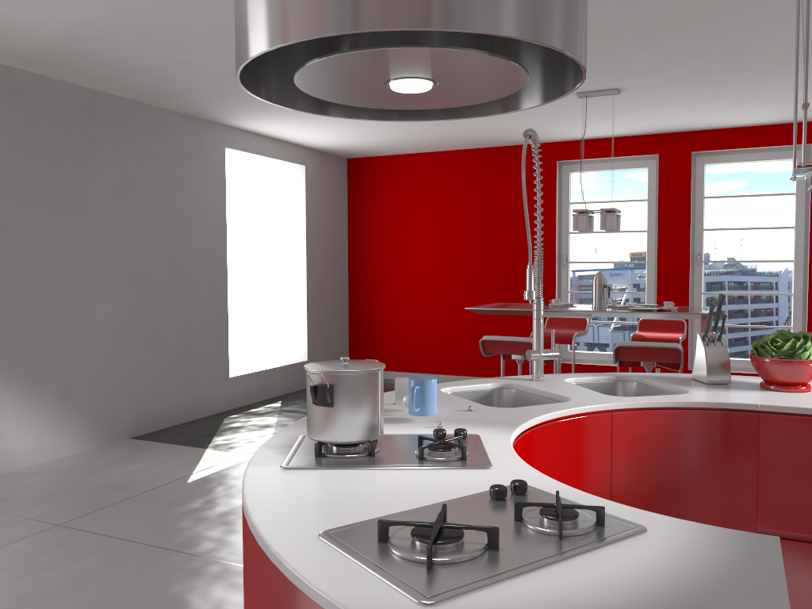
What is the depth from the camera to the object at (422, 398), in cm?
195.4
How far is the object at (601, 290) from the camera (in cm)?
525.8
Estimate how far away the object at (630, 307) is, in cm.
516.9
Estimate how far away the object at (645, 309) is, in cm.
490.8
